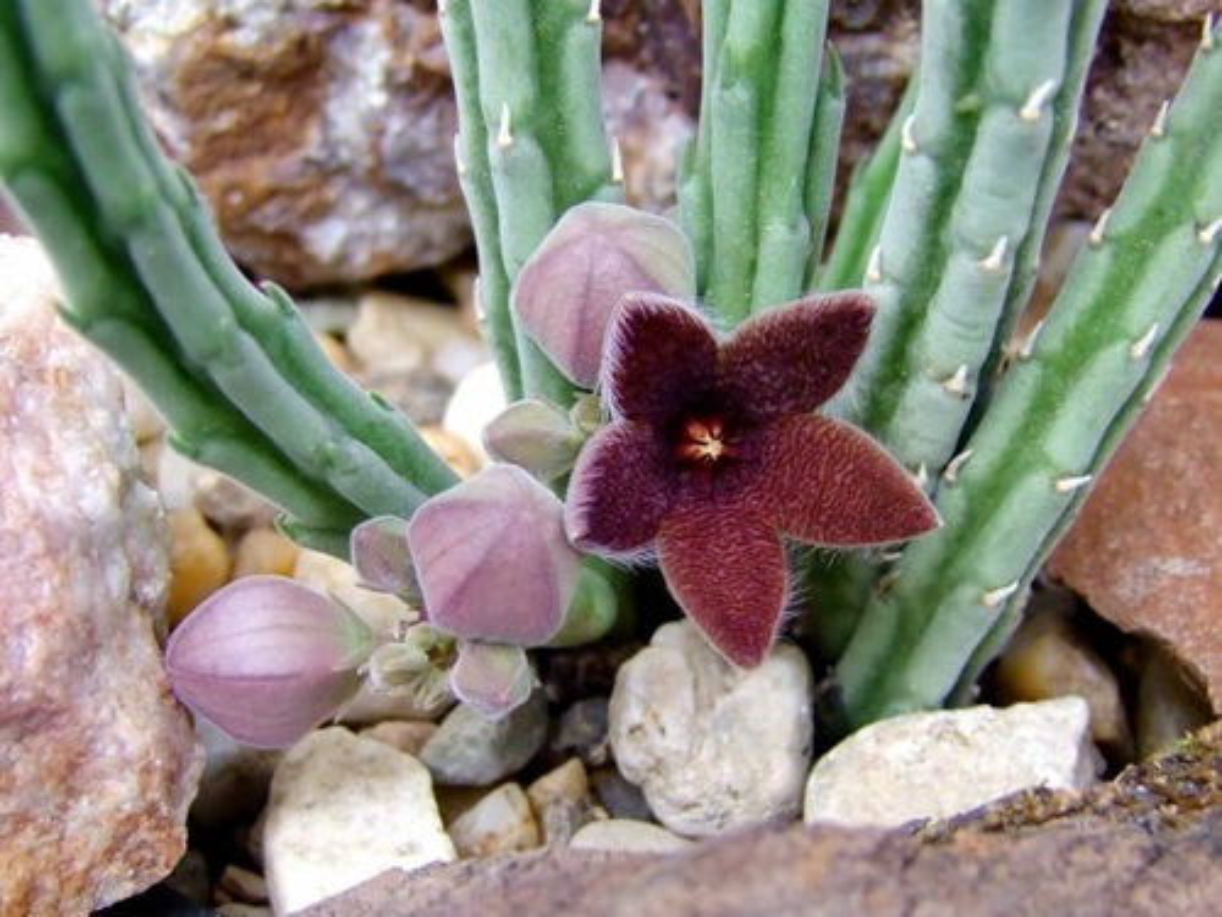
Input: Set the gripper width for the flower petal @ (834, 485): how wide is it? Give it in inches.
Output: 0.6
Input: width of the pink tinged bud @ (267, 659)? Give it in inches.
Output: 0.9
Input: Judging by the image, how wide do you think the stapelia flower @ (734, 456) is? Give it in inches.
Output: 1.8
Input: What length does the pebble @ (951, 761) have? Give it in inches.
Output: 1.6
